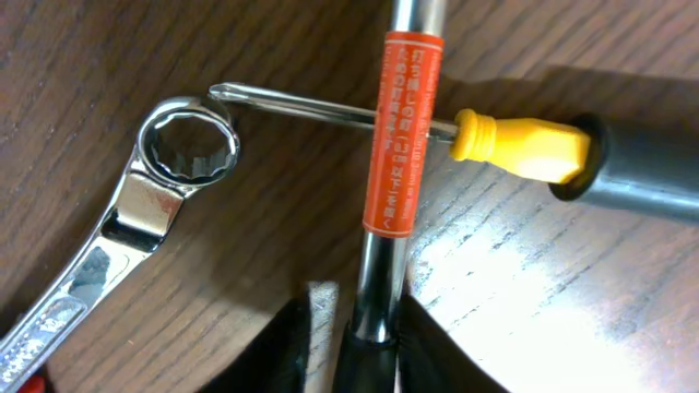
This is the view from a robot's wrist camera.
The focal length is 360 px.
<question>Is it the yellow-and-grey screwdriver at x=524, y=147 or pixel x=470, y=218 that's closer to the camera?</question>
<answer>the yellow-and-grey screwdriver at x=524, y=147</answer>
<question>Is the orange label at x=401, y=130 at less than 4 centimetres from the camera? True or false?</question>
<answer>false</answer>
<question>Please determine how far apart the yellow-and-grey screwdriver at x=524, y=147 and the orange label at x=401, y=130 are.</question>
<answer>2 centimetres</answer>
<question>Estimate how far from the lens pixel x=496, y=155 is.</question>
<answer>7 centimetres</answer>
<question>how far away is pixel x=108, y=76 from pixel x=321, y=168</question>
<answer>5 centimetres</answer>
<question>distance from camera to pixel x=196, y=31?</question>
<answer>7 centimetres</answer>
<question>Camera-to-pixel x=108, y=76 range?</question>
<answer>7 centimetres</answer>
